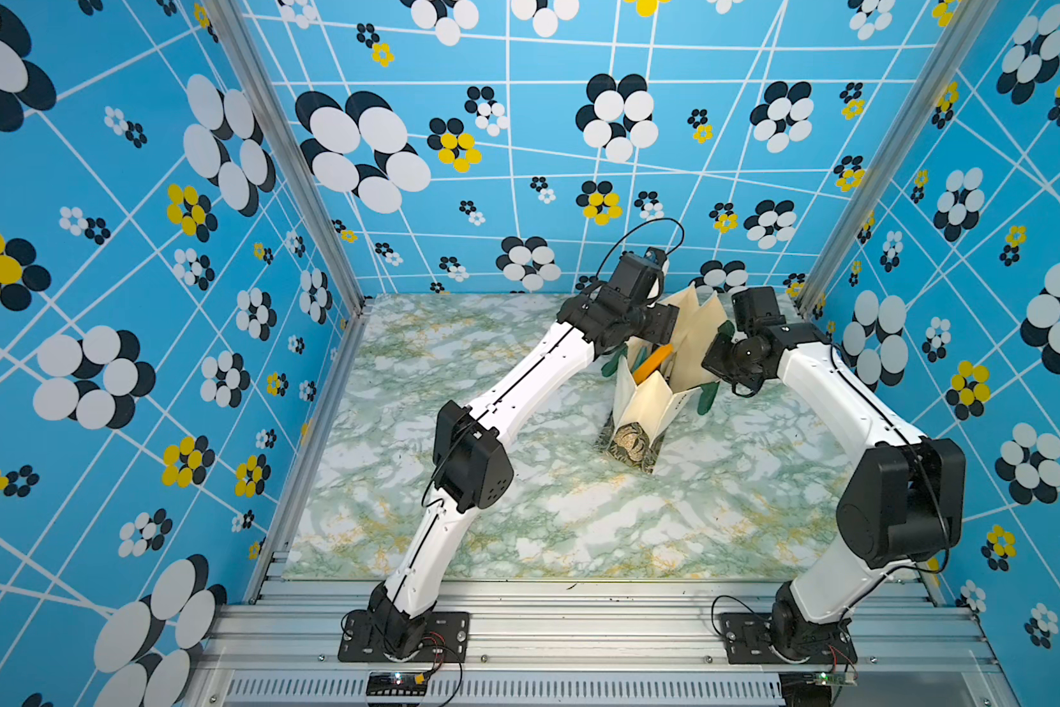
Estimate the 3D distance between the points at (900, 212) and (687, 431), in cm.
61.7
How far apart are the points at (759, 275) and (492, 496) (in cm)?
93.0
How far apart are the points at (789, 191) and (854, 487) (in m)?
0.738
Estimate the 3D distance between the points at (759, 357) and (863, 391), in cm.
13.7
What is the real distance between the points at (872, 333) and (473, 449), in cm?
93.2
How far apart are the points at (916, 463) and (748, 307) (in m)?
0.305
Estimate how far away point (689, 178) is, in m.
1.007
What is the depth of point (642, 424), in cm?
90.6
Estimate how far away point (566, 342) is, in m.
0.611
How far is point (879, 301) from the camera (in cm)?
99.7
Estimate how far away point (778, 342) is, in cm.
62.8
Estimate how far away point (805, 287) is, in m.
1.219
